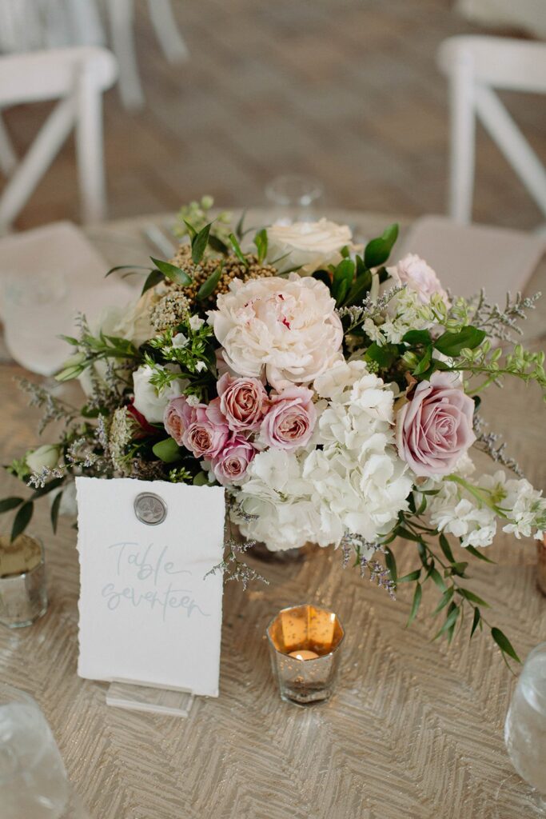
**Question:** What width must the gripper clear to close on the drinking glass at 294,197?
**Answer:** About 0.069 m.

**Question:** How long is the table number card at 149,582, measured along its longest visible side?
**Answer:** It's about 0.172 m long.

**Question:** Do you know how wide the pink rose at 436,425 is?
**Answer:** Looks like 0.062 m.

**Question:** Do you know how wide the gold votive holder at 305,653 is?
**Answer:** Around 0.060 m across.

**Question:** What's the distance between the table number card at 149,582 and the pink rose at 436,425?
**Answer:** Straight line: 0.279 m.

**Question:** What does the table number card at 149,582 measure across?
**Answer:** Around 0.117 m across.

